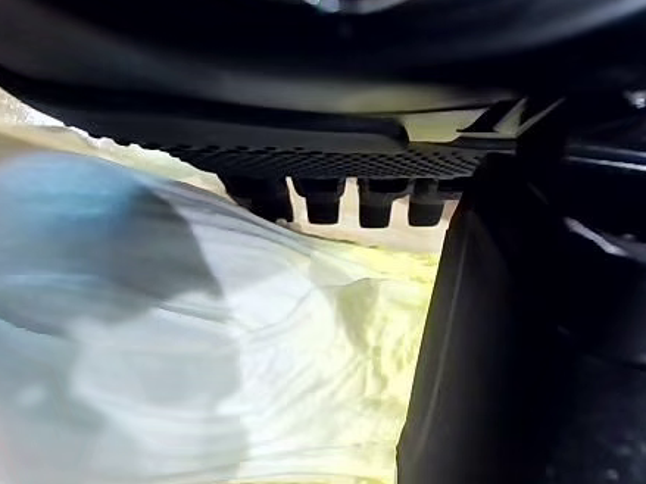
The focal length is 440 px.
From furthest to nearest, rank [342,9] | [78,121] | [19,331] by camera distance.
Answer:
[19,331] > [78,121] > [342,9]

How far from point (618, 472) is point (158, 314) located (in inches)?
4.51

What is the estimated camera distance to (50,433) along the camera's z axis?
0.120 meters

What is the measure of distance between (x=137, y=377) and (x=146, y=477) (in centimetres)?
2.9

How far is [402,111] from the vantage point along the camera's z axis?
5.6 centimetres

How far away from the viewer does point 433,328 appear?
0.230ft

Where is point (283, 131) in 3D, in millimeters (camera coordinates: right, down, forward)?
(-6, -16, 64)

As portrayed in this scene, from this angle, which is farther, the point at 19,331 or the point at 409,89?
the point at 19,331

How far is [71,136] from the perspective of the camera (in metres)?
0.203

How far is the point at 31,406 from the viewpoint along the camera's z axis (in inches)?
4.64

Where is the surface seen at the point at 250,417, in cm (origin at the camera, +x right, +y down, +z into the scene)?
(-2.3, 5.7, 14.3)

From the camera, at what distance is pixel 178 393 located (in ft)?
0.432

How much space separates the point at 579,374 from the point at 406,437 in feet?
0.144

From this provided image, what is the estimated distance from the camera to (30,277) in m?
0.123

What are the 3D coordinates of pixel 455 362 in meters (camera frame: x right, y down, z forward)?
(0.019, 0.017, 0.061)

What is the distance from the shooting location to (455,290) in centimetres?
6.3

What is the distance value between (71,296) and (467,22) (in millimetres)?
121

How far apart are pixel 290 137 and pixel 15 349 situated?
10.3 cm

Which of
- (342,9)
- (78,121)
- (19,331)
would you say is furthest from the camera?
(19,331)

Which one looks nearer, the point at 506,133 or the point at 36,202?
the point at 506,133

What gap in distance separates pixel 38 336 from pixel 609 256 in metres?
0.133

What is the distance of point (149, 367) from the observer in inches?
5.05

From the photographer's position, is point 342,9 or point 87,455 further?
point 87,455
